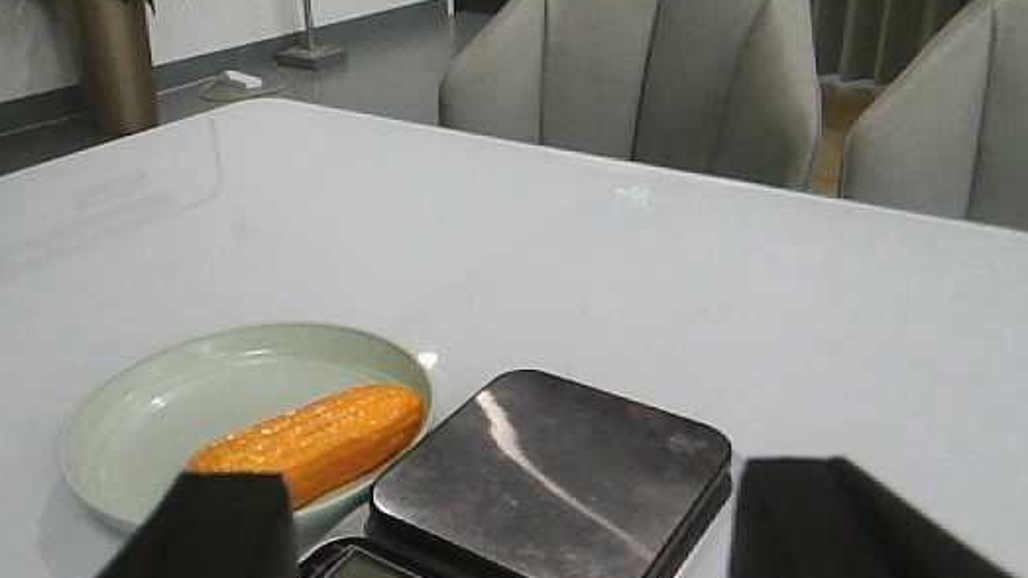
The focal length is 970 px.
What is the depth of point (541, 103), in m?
1.271
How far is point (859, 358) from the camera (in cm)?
62.2
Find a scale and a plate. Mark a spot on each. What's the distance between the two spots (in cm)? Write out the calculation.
Scale: at (512, 557), depth: about 41.0 cm
Plate: at (219, 382), depth: about 59.5 cm
Offset in the image plane: about 18.3 cm
Depth offset = 59.5 - 41.0 = 18.5 cm
Distance = sqrt(offset in the image plane^2 + depth offset^2) = sqrt(18.3^2 + 18.5^2) = 26.0 cm
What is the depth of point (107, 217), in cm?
86.9
